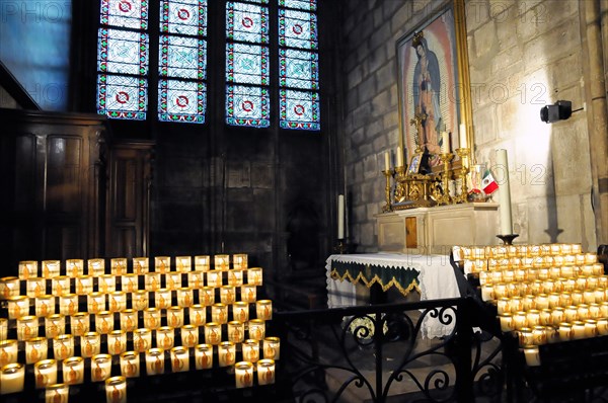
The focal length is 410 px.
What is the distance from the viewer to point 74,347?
6.15 feet

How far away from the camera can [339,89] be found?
826 cm

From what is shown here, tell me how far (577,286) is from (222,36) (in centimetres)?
709

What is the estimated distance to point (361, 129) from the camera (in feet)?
24.7

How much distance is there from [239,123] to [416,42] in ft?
11.5

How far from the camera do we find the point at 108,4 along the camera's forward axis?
286 inches

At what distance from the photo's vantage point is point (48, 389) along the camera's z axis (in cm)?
160

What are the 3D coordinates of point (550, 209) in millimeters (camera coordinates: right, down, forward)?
(2187, 67, 3658)

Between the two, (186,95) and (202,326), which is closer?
(202,326)

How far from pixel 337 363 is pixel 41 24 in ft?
15.6

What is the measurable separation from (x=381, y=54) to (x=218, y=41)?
3.02m

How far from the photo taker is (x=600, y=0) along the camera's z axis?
313 centimetres

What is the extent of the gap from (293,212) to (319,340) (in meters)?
3.39

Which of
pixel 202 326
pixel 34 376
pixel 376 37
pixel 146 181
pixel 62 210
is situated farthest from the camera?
pixel 376 37

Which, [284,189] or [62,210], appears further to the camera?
[284,189]

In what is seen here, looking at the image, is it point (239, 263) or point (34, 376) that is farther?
point (239, 263)

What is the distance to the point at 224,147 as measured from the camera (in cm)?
751

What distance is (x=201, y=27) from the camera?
25.3ft

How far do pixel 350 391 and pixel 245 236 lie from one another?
15.8ft

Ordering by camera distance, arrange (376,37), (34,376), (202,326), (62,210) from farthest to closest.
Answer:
1. (376,37)
2. (62,210)
3. (202,326)
4. (34,376)

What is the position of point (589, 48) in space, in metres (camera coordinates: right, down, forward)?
(2.19, -1.18, 3.17)

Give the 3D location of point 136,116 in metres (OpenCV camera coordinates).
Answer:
(-2.91, -1.47, 7.16)

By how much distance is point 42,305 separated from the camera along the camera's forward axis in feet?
6.28
